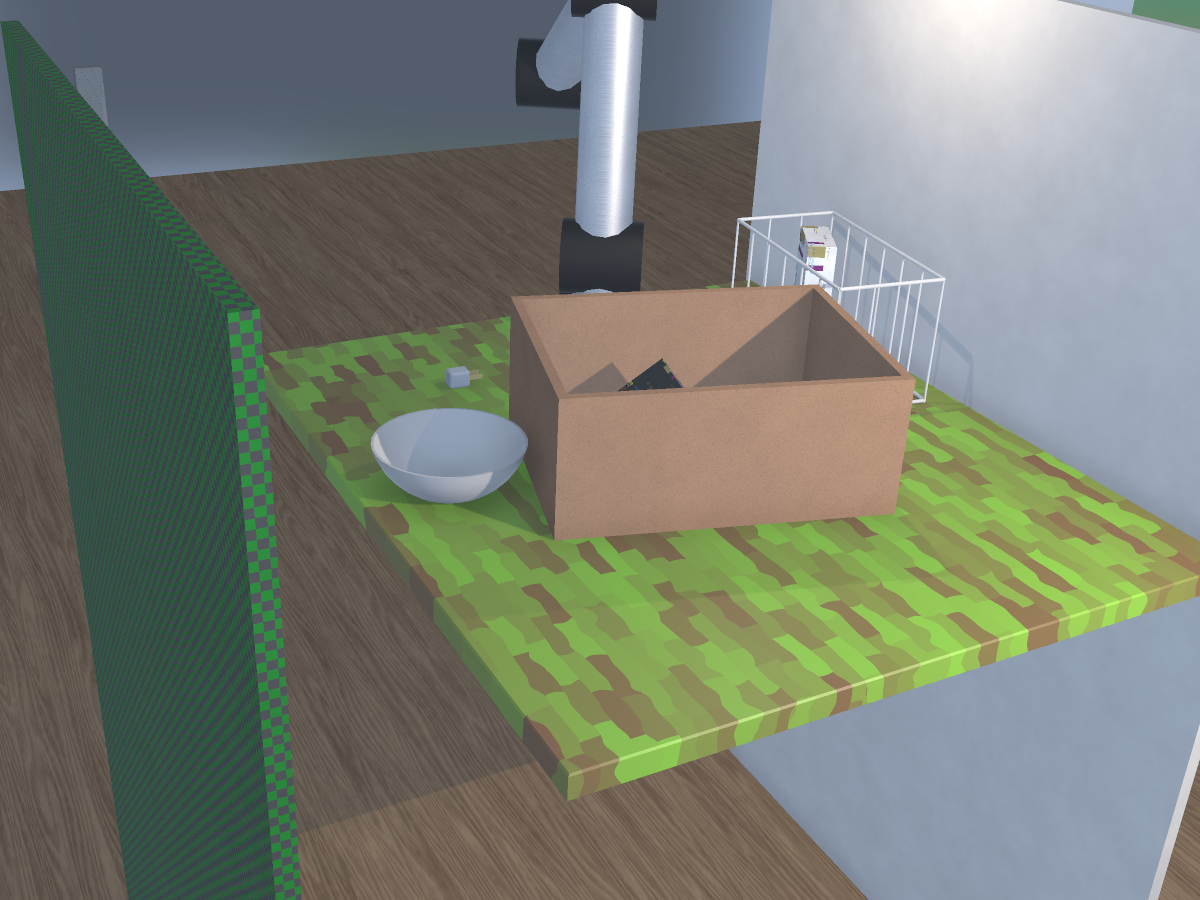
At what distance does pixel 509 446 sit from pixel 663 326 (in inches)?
10.49

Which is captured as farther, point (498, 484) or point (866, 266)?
point (866, 266)

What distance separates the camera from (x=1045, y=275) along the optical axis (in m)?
1.727

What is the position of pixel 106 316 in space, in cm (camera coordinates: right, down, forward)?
(-46.0, -12.4, 130.9)

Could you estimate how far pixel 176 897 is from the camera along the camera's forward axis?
1.656 m

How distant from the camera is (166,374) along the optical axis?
1084 mm

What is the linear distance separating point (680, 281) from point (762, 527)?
344.5 centimetres

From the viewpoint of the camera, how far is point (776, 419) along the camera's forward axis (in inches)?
60.06

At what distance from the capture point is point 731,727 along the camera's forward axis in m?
1.261

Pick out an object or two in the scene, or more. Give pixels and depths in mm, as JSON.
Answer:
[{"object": "bowl", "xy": [449, 453], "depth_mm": 1677}]

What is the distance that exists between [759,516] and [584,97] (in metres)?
0.722

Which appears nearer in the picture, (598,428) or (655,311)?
(598,428)

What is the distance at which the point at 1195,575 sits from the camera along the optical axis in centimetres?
152.5

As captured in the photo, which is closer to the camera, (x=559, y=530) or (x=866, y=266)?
(x=559, y=530)

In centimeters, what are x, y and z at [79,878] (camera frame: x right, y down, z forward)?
(-85.1, 70.0, 229.4)

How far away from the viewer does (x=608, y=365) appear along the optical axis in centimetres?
177.5

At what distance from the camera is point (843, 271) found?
6.739ft

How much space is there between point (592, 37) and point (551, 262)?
10.299 ft
